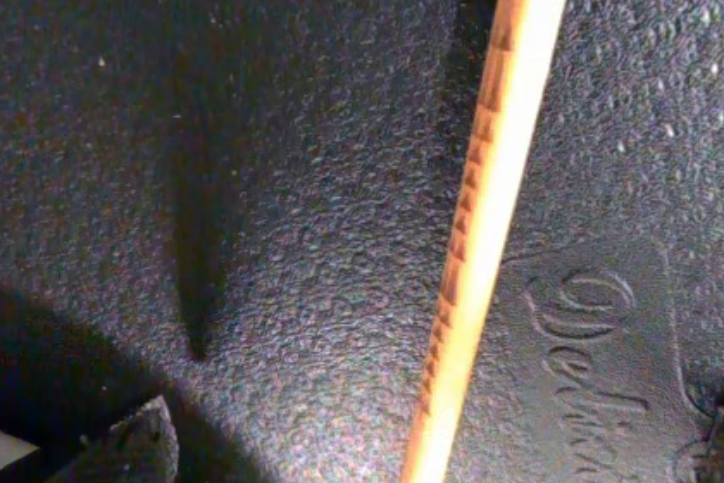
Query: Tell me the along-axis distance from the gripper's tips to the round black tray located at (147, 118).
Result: 0.4 in
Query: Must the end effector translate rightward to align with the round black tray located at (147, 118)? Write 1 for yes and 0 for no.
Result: 0
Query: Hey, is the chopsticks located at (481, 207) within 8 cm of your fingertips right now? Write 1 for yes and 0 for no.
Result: 1
